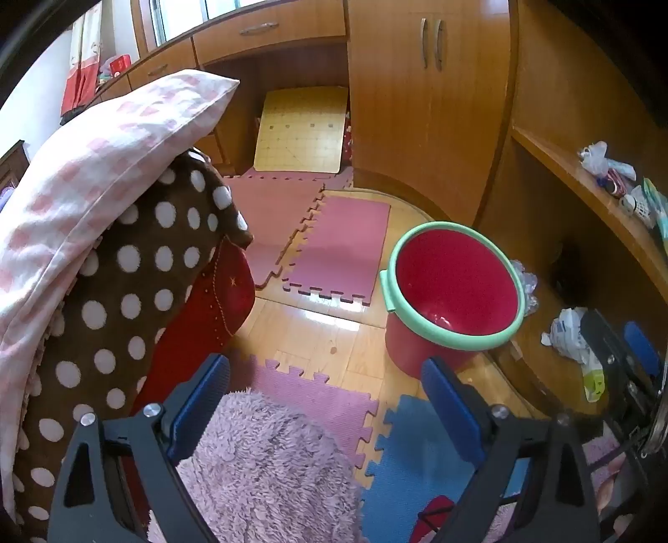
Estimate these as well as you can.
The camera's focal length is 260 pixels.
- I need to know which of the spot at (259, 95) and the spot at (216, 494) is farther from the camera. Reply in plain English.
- Looking at the spot at (259, 95) and the spot at (216, 494), the one further back is the spot at (259, 95).
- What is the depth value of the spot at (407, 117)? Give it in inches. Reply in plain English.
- Seen from the camera, the spot at (407, 117) lies at a depth of 24.3 in.
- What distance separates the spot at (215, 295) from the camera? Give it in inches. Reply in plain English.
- The picture puts the spot at (215, 295) at a depth of 14.7 in.
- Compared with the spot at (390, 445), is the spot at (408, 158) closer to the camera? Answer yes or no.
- No
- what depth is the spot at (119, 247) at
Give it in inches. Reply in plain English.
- By my estimate, the spot at (119, 247) is 7.7 in from the camera.
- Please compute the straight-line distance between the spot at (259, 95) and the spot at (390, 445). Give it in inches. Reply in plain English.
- The spot at (259, 95) and the spot at (390, 445) are 60.3 in apart.
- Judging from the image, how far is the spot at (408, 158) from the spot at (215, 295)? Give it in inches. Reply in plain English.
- Measured point to point, the spot at (408, 158) and the spot at (215, 295) are 27.9 in apart.
